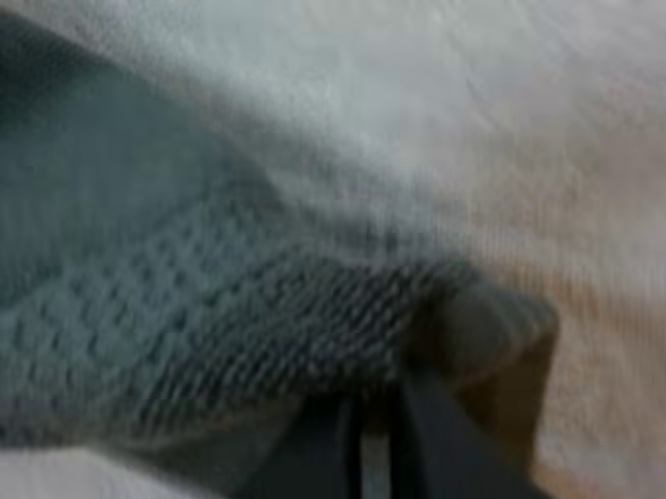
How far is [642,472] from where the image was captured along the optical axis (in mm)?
204

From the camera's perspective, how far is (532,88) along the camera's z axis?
8.16 inches

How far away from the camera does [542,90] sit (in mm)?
207

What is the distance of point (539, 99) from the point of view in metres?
0.21

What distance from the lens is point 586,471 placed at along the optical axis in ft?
0.67

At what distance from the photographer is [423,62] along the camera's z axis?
8.49 inches
